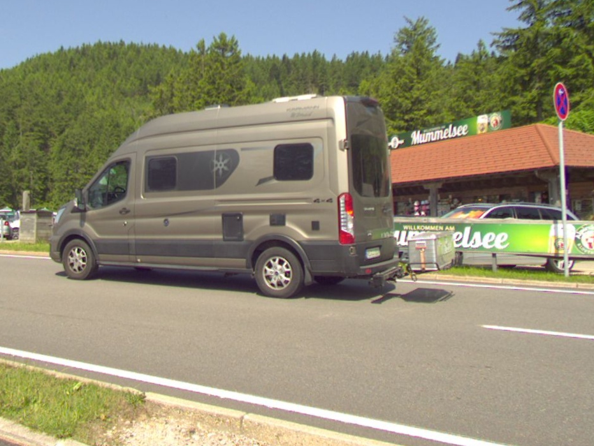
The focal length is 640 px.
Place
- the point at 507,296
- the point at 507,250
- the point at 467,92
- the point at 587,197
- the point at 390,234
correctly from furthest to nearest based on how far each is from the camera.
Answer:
the point at 467,92
the point at 587,197
the point at 507,296
the point at 507,250
the point at 390,234

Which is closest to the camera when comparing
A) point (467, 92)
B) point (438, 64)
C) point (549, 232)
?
point (549, 232)

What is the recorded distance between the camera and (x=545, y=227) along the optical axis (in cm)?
1152

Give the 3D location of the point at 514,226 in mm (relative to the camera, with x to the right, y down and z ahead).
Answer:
(3625, 39, 11705)

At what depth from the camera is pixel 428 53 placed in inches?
2742

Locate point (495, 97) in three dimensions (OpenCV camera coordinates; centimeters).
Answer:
(2328, -1465, 8079)

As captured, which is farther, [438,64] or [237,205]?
[438,64]

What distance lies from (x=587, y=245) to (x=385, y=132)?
4.94 metres

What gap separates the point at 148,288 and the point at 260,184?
8.21ft

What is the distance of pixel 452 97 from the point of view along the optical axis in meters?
81.9

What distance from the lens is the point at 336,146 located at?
835 cm

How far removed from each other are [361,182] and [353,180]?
0.12m

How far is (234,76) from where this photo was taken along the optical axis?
218ft

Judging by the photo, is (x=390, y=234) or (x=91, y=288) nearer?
(x=390, y=234)

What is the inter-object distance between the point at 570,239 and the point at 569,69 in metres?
56.3

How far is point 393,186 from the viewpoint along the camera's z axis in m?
8.03

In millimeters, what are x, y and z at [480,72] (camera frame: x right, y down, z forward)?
(21531, -17558, 80090)

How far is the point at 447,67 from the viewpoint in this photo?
236 feet

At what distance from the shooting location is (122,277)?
9948 millimetres

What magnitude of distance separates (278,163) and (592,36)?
64.8m

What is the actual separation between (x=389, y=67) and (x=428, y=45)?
486cm

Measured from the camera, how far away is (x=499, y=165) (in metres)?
31.5
